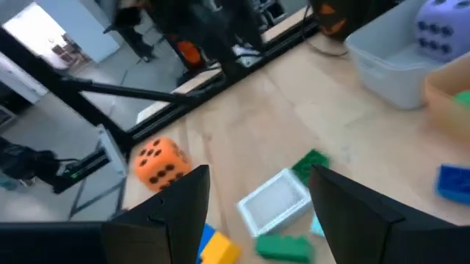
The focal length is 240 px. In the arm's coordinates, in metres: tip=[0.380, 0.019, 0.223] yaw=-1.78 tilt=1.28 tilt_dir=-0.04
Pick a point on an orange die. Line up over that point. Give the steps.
Orange die: at (159, 161)
Where the gripper would land: below the picture
Error right in the picture ≈ -0.238 m
Error up in the picture ≈ 0.219 m
Picture right, in the arm's axes = (cos(yaw), sin(yaw)) = (cos(-1.78), sin(-1.78)) = (-0.208, -0.978)
Picture up, in the arm's axes = (-sin(yaw), cos(yaw)) = (0.978, -0.208)
Move = error right * picture right + error up * picture up = -0.238 * (-0.208, -0.978) + 0.219 * (0.978, -0.208) = (0.264, 0.187) m
New position = tip + move = (0.380, 0.019) + (0.264, 0.187) = (0.644, 0.206) m
Length of the move = sqrt(0.264^2 + 0.187^2) = 0.324 m
Lined up before moving (within 0.02 m)? 0.324 >= 0.02, so no
